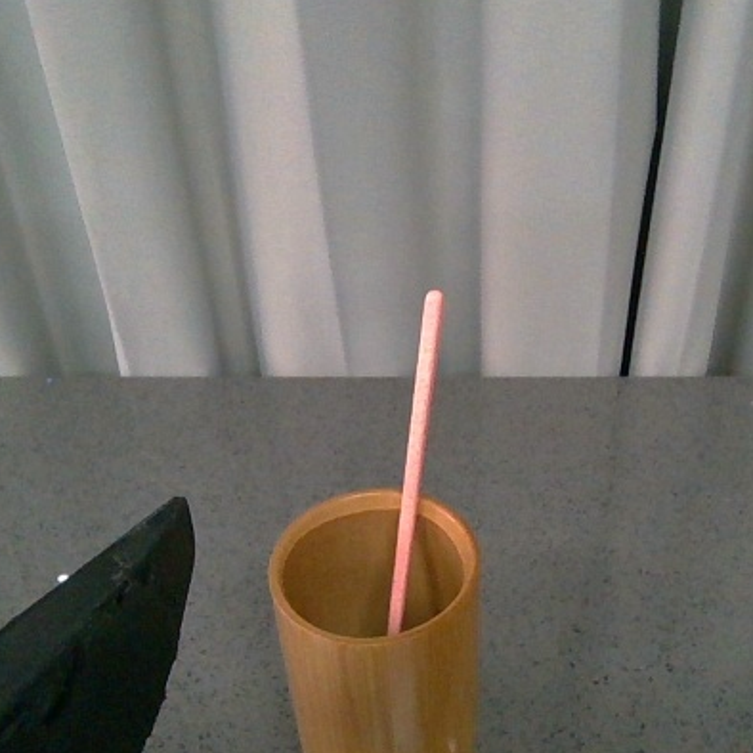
the pink chopstick depth (from camera): 0.308 m.
lateral correction for the pink chopstick: 0.006 m to the left.
